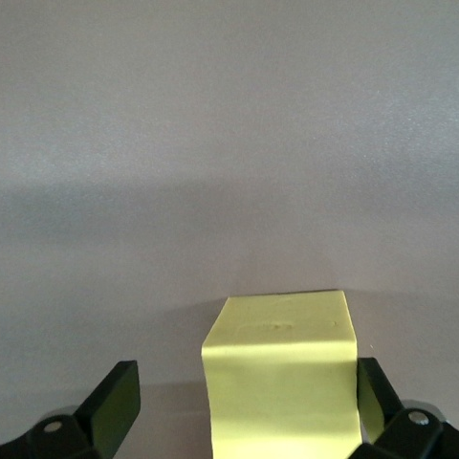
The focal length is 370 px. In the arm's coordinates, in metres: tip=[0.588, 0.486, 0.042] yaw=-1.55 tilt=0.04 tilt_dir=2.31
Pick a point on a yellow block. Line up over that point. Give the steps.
Yellow block: at (280, 353)
Where the gripper would land: (248, 365)
Gap right in the picture ≈ 0.014 m
Gap up in the picture ≈ 0.016 m
Picture right, in the arm's axes = (cos(yaw), sin(yaw)) = (cos(-1.55), sin(-1.55)) = (0.021, -1.000)
Picture up, in the arm's axes = (-sin(yaw), cos(yaw)) = (1.000, 0.021)
Move = gap right × picture right + gap up × picture up = 0.014 × (0.021, -1.000) + 0.016 × (1.000, 0.021) = (0.016, -0.014) m
Goal = tip + move = (0.588, 0.486) + (0.016, -0.014) = (0.604, 0.472) m
Length of the move = √(0.016² + (-0.014)²) = 0.021 m
Lined up before the move (within 0.02 m)? 0.021 ≥ 0.02, so no
